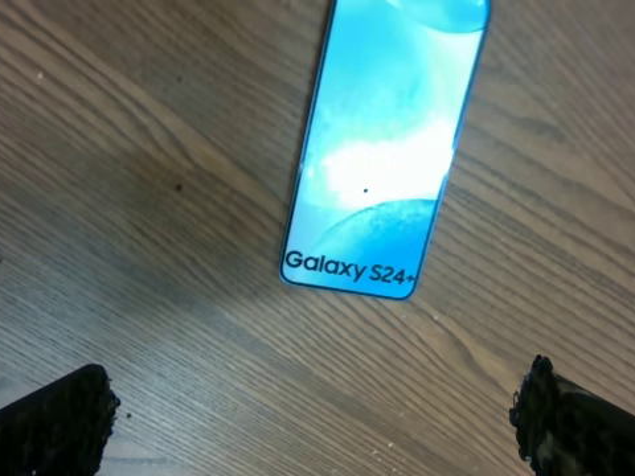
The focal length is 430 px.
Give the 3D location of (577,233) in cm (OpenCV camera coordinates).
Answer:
(15.1, -0.3, 24.7)

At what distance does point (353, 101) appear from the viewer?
20.1 centimetres

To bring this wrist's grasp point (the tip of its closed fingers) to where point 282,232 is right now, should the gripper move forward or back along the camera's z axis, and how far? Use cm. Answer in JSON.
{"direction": "forward", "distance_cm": 12.7}

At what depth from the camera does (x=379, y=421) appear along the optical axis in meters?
0.260

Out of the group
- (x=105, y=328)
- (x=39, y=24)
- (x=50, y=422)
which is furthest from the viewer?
(x=105, y=328)

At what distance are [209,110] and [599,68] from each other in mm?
204

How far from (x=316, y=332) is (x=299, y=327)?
0.40 inches

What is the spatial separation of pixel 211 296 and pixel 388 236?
0.320 ft

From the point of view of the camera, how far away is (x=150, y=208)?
21.1cm

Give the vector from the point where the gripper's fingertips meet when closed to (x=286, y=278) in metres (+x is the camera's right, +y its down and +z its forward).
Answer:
(-0.016, -0.013, 0.126)

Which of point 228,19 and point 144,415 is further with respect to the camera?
point 144,415

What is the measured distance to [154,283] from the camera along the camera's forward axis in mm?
220

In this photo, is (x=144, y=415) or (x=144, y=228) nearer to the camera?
(x=144, y=228)

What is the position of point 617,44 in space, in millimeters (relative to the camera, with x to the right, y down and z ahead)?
(158, -102, 223)

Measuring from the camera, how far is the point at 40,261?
0.210 m

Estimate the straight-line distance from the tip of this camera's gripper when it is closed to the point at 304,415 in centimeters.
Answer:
17.2

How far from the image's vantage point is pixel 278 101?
206 mm

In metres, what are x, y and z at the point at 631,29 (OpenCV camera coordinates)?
(0.165, -0.109, 0.222)

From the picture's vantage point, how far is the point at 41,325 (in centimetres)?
21.8

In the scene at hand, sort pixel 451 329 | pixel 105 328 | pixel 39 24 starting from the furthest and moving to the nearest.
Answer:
pixel 451 329 > pixel 105 328 > pixel 39 24

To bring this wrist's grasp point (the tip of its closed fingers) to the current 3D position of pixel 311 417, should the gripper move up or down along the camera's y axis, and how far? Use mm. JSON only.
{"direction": "down", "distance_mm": 72}

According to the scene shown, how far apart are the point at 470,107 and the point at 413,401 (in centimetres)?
17.3

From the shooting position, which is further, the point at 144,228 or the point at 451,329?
the point at 451,329

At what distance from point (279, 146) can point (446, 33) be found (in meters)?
0.094

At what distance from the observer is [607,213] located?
0.247 meters

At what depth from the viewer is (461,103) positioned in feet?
0.675

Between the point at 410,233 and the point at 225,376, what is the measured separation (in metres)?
0.128
